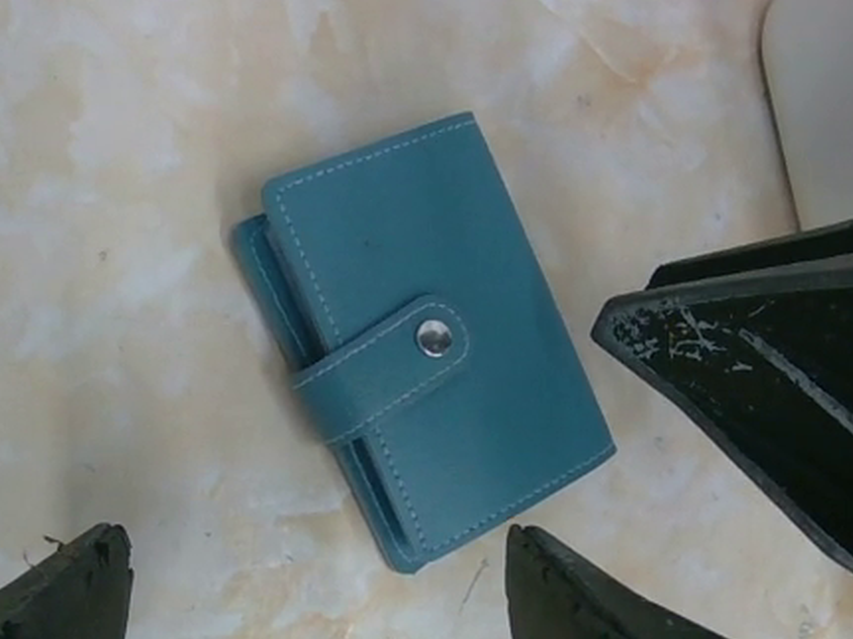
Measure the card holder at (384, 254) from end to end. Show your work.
Physical size ≈ 10.4 cm
Edge pixels: (340, 156), (499, 523)
Size in the image = √((499 - 340)² + (523 - 156)²) = 400 px
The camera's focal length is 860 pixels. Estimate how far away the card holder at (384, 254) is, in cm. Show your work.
Distance = focal length × physical size / size in the image = 860 × 10.4 / 400 = 22.4 cm
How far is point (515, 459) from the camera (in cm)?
23.1
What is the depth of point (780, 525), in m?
0.30
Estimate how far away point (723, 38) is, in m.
0.30
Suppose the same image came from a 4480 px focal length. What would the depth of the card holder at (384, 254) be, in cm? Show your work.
Distance = focal length × physical size / size in the image = 4480 × 10.4 / 400 = 116.5 cm
